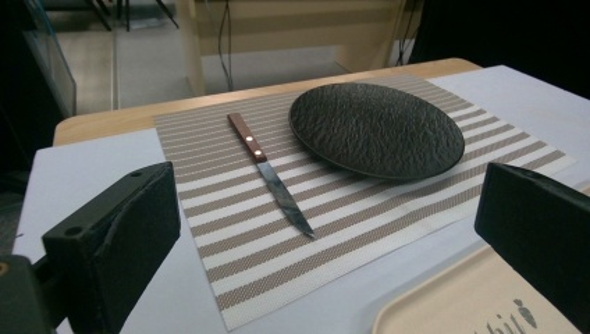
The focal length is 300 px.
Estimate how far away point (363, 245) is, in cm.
25.4
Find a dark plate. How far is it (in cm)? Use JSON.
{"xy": [372, 128], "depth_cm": 38.1}
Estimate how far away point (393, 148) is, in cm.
35.1
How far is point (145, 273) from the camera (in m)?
0.07
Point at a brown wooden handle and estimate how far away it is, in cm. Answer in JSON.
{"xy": [237, 121], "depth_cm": 36.6}
